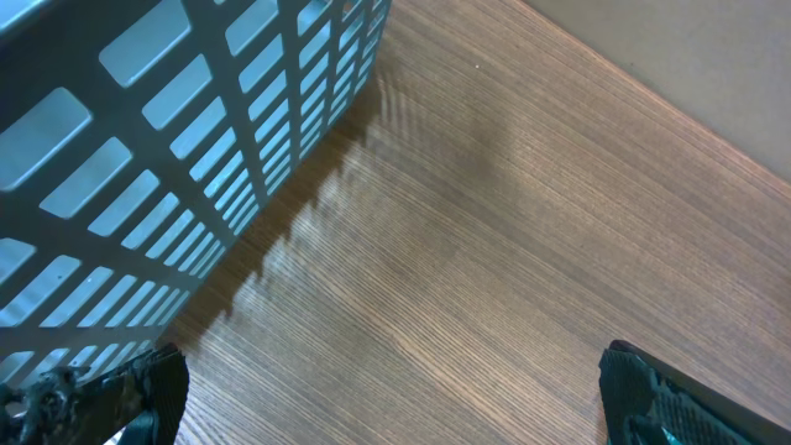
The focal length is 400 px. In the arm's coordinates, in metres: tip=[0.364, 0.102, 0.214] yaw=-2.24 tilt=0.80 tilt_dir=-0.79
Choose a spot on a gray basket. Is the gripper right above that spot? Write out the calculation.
Gray basket: pixel (174, 98)
Spot straight below the gripper: (357, 362)
Error right in the image ≈ -0.068 m
Error up in the image ≈ 0.078 m
Image right, in the arm's axes = (cos(yaw), sin(yaw)) = (cos(-2.24), sin(-2.24)) = (-0.620, -0.784)
Image up, in the arm's axes = (-sin(yaw), cos(yaw)) = (0.784, -0.620)
Move = error right × image right + error up × image up = -0.068 × (-0.620, -0.784) + 0.078 × (0.784, -0.620) = (0.103, 0.005) m
New position = tip + move = (0.364, 0.102) + (0.103, 0.005) = (0.467, 0.107) m
Distance to move = √(0.103² + 0.005²) = 0.103 m
Lined up (within 0.02 m)? 0.103 ≥ 0.02, so no
